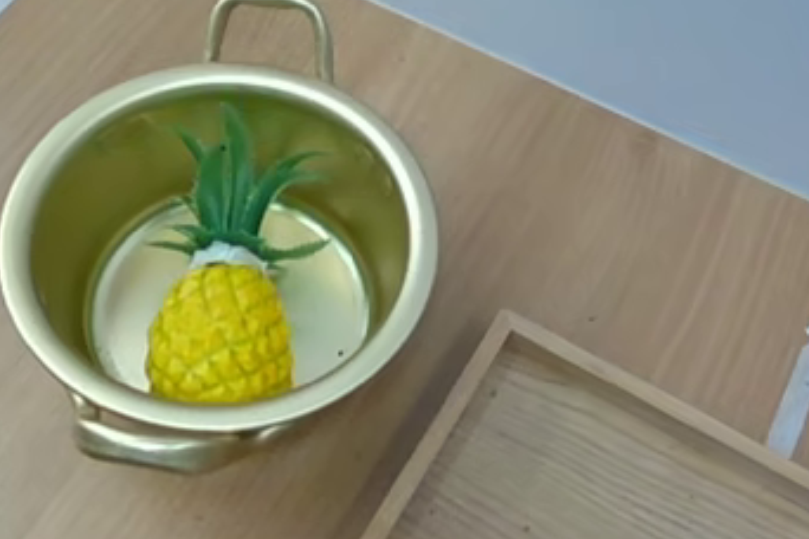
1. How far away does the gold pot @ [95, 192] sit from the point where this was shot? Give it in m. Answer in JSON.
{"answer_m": 0.388}
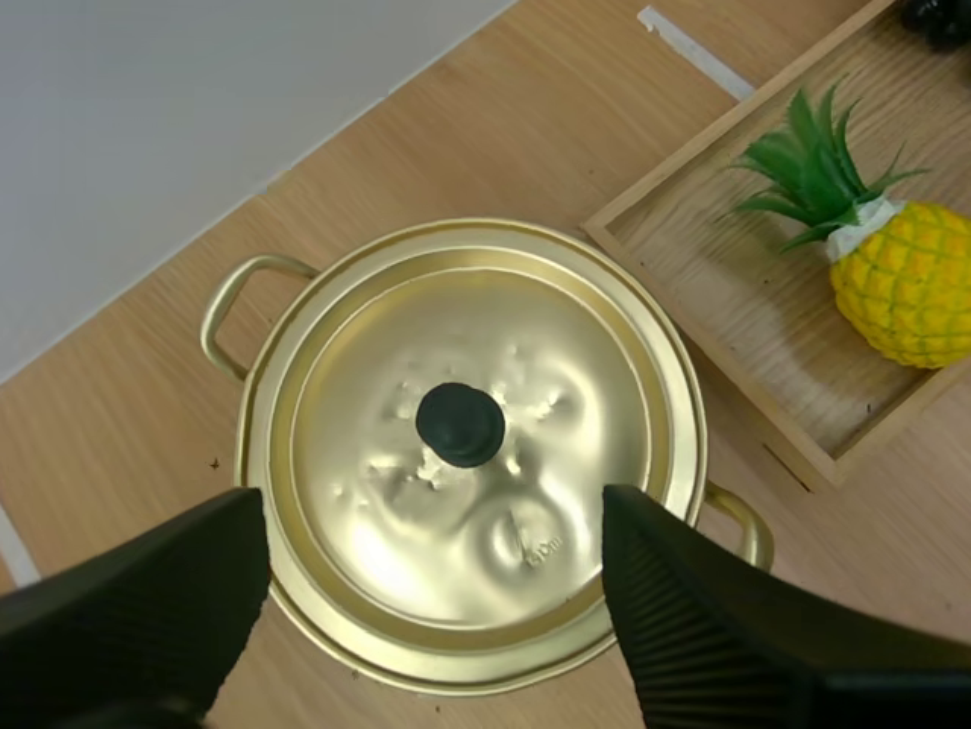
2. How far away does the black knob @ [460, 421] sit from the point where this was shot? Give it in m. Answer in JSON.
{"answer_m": 0.187}
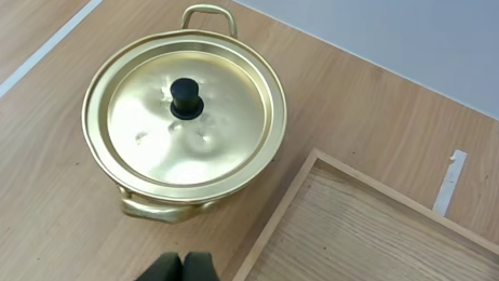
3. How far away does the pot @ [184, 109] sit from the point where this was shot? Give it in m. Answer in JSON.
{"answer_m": 0.338}
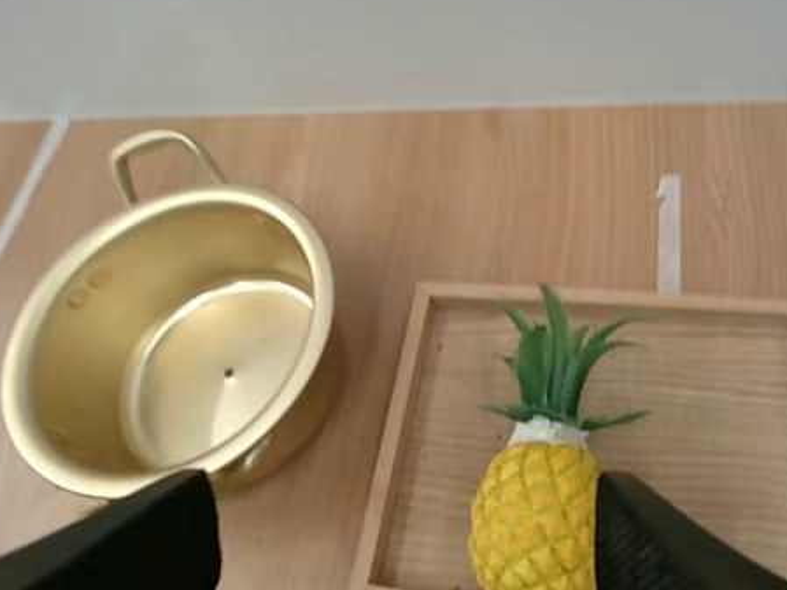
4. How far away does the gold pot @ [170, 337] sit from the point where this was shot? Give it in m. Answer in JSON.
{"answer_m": 0.391}
